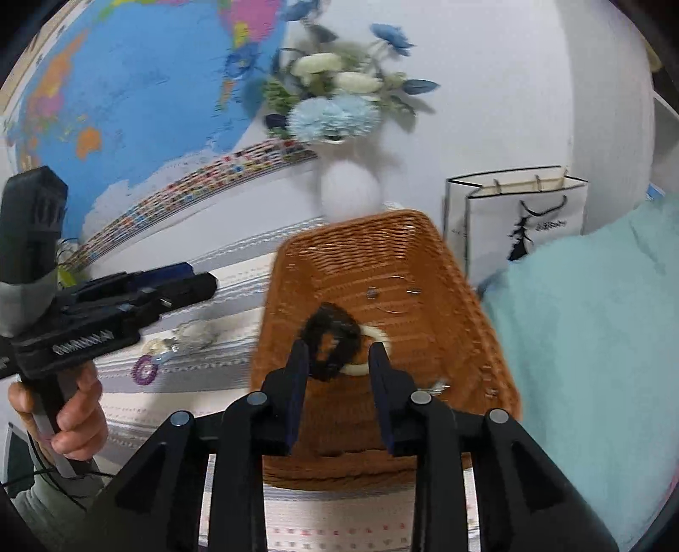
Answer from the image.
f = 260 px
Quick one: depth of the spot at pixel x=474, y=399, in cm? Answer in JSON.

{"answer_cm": 16.0}

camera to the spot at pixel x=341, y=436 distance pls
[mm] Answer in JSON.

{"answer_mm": 188}

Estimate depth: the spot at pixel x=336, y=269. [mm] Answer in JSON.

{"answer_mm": 351}

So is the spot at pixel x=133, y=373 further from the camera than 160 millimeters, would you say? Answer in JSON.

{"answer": true}

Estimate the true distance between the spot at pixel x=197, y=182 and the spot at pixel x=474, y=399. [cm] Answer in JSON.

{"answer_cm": 51.5}

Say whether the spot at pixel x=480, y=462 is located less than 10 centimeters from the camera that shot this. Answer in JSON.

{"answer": true}

